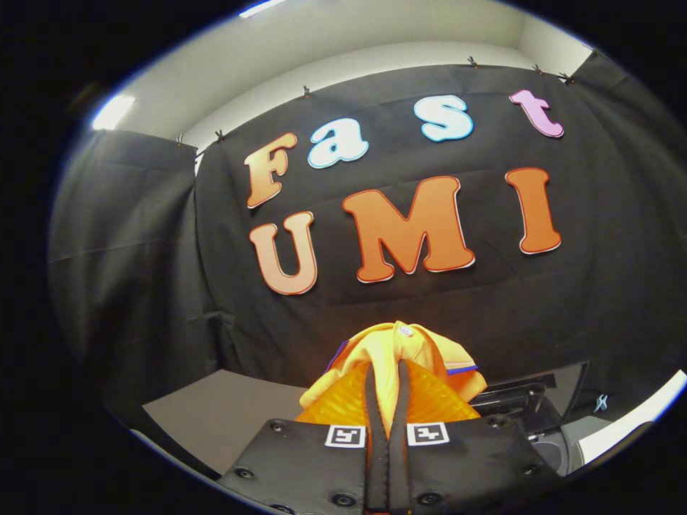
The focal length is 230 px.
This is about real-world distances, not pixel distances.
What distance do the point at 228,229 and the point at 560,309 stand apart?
1366 millimetres

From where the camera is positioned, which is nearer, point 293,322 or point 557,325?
point 557,325

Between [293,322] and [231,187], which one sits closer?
[293,322]

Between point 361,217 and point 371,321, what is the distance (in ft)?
1.297

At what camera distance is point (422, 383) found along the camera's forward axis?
0.096 metres

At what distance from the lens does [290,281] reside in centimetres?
87.3

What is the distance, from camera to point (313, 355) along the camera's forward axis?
86.0cm

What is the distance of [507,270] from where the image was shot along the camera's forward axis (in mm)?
569

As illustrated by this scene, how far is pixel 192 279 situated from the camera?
91.1 centimetres

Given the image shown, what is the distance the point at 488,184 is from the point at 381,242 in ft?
1.319

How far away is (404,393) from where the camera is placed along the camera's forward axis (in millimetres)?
88

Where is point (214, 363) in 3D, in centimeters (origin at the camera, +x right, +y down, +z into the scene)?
(-63.2, 53.8, 86.6)

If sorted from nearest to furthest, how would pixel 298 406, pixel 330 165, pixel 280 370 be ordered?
pixel 298 406, pixel 330 165, pixel 280 370

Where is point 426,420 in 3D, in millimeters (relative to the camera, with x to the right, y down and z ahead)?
(29, 74, 66)

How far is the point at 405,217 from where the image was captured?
0.690m

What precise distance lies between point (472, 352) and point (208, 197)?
4.437ft

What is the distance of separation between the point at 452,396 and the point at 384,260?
2.124 ft

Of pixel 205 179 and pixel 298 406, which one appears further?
pixel 205 179

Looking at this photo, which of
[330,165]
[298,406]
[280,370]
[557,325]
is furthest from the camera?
[280,370]

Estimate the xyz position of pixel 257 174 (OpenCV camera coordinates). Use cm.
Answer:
(-40.1, -42.7, 95.5)

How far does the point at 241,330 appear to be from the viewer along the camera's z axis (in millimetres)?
972

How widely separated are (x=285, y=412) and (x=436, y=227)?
65.9 cm

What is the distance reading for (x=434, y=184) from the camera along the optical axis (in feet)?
2.136
